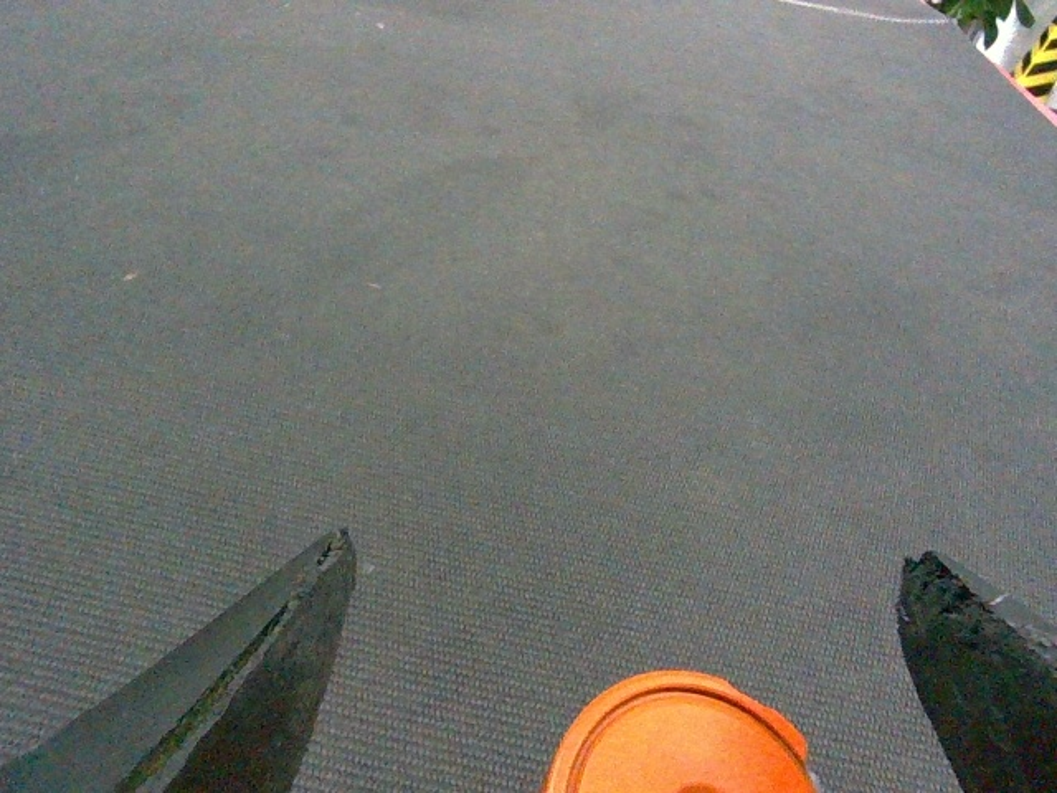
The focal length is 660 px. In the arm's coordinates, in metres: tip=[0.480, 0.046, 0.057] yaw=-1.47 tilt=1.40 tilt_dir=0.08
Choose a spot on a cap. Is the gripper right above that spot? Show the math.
Cap: at (682, 737)
Where the gripper would land: (531, 781)
Error right in the picture ≈ 0.014 m
Error up in the picture ≈ -0.021 m, after correcting for the viewing angle (in raw pixels, the point is above the landing spot)
Picture right, in the arm's axes = (cos(yaw), sin(yaw)) = (cos(-1.47), sin(-1.47)) = (0.101, -0.995)
Picture up, in the arm's axes = (-sin(yaw), cos(yaw)) = (0.995, 0.101)
Move = error right · picture right + error up · picture up = 0.014 · (0.101, -0.995) + (-0.021) · (0.995, 0.101) = (-0.019, -0.016) m
Goal = tip + move = (0.480, 0.046) + (-0.019, -0.016) = (0.461, 0.030) m
Length of the move = √((-0.019)² + (-0.016)²) = 0.025 m
Lined up (within 0.02 m)? 0.025 ≥ 0.02, so no
